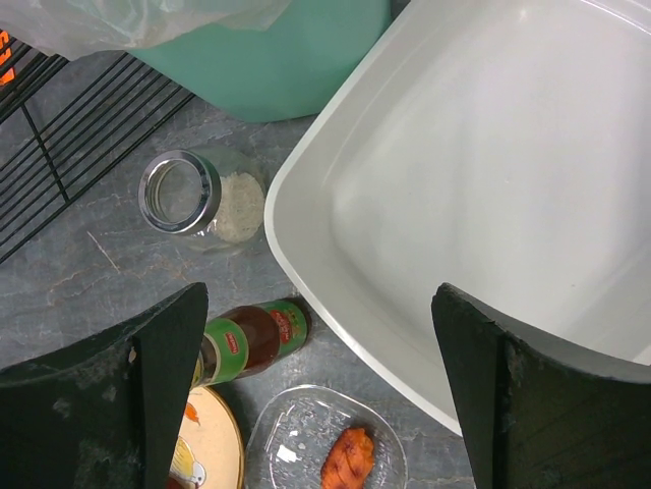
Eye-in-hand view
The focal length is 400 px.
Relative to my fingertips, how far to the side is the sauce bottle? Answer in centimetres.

left 4.9cm

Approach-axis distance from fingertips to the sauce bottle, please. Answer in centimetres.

about 4.3cm

